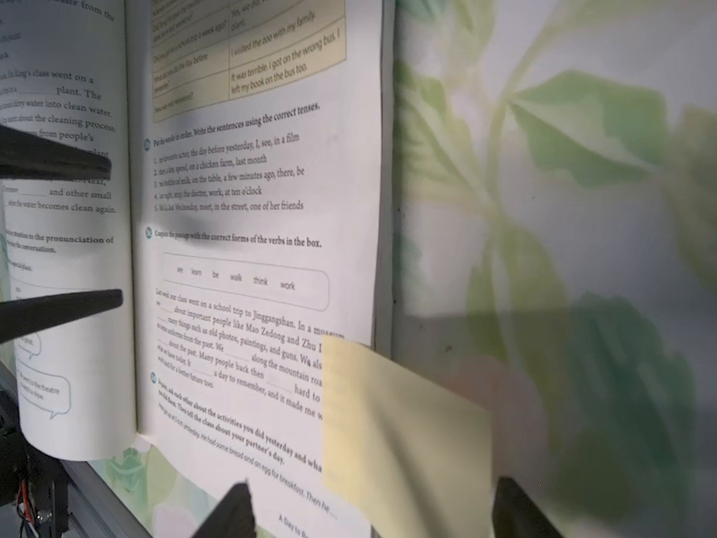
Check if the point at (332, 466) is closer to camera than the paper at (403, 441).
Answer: no
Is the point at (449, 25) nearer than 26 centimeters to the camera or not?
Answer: yes
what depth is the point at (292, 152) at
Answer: About 14.7 centimeters.
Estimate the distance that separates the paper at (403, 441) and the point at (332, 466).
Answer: My estimate is 3.8 centimeters.
